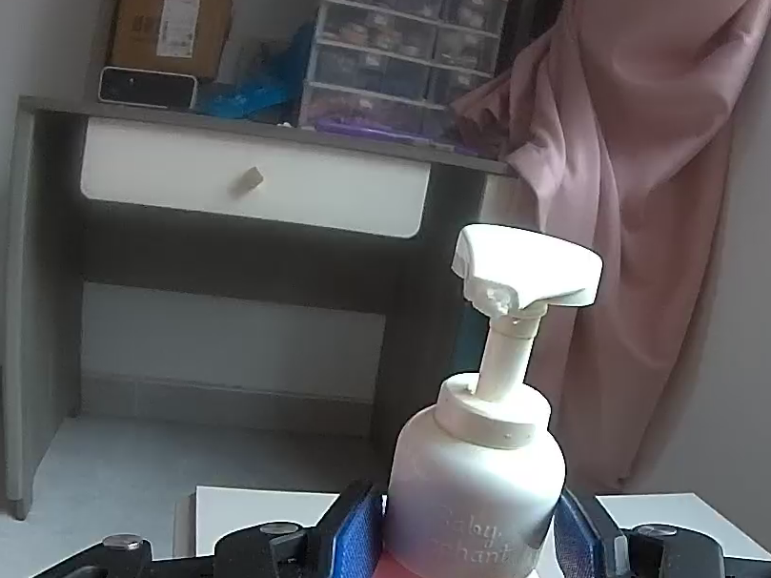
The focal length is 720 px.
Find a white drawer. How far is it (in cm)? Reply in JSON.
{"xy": [133, 163], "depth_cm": 102.6}
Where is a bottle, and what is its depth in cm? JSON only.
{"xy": [477, 468], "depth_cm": 11.5}
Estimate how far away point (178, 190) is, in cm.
106.1
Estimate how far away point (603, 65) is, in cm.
124.4
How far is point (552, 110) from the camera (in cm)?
129.4
